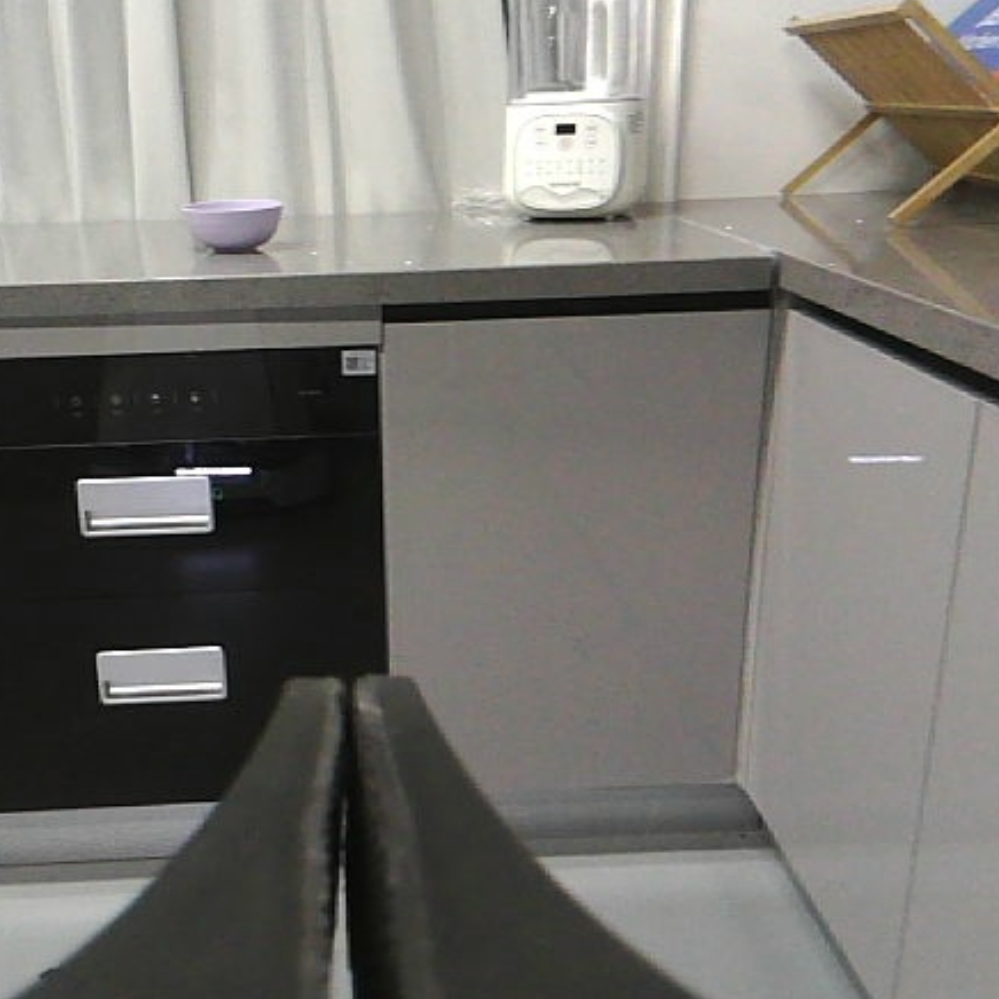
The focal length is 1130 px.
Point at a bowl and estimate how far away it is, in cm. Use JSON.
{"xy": [234, 221], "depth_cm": 142.4}
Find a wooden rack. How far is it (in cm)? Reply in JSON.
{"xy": [938, 101], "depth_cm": 156.4}
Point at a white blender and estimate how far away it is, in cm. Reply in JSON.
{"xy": [576, 90], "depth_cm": 163.6}
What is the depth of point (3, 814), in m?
1.54
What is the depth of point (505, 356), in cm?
133.2
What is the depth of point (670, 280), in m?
1.30
